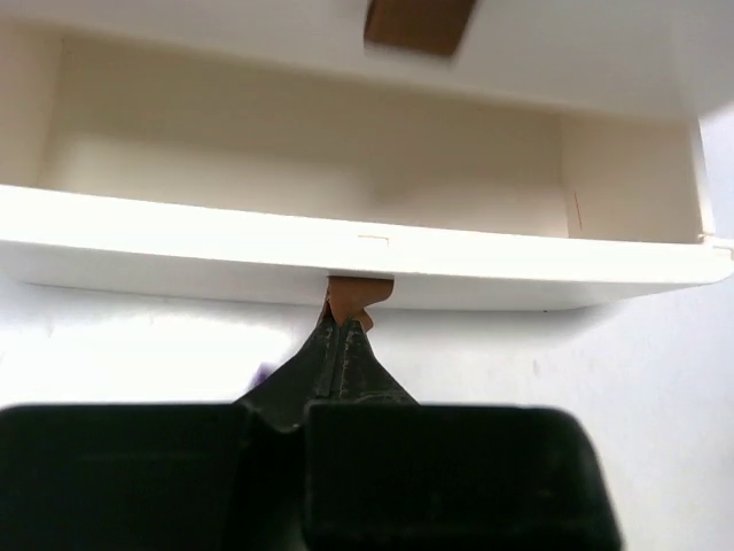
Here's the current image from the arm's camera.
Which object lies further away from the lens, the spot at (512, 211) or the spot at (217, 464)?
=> The spot at (512, 211)
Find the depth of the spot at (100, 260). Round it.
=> Approximately 5 inches
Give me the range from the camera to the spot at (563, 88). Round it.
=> Approximately 5 inches
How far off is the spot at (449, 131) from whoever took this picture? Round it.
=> Approximately 9 inches
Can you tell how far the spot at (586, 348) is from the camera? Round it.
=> Approximately 9 inches
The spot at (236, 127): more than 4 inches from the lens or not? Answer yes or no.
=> Yes
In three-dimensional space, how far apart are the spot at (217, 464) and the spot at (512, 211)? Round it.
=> Approximately 8 inches
